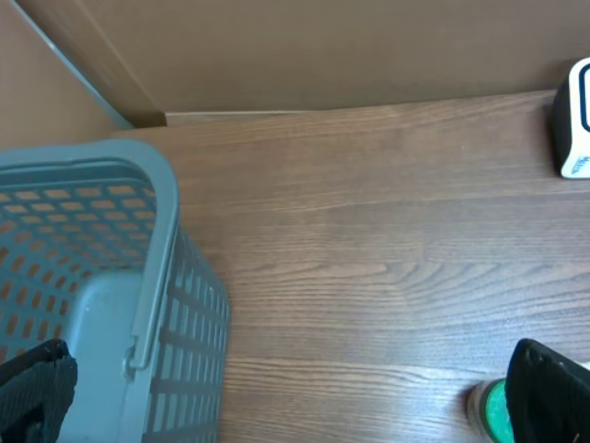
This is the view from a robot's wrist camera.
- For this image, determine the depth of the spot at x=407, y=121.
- 60.4 centimetres.
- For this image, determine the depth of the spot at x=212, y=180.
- 62.7 centimetres.
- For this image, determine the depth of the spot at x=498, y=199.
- 53.0 centimetres.
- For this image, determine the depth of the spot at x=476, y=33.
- 50.9 centimetres.
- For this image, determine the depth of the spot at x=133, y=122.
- 74.9 centimetres.
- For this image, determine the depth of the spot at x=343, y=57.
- 55.9 centimetres.
